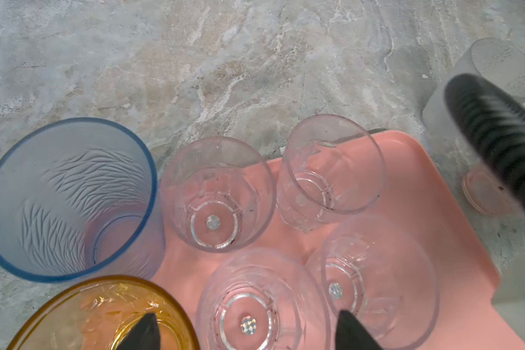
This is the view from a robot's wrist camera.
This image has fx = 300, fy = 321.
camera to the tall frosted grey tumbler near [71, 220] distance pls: Looks like 23.1 cm.
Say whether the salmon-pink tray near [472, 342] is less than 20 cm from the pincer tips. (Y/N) N
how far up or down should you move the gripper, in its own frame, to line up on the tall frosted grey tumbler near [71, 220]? Go 6.2 cm down.
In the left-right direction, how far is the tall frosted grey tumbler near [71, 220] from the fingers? Maybe 13.4 cm left.
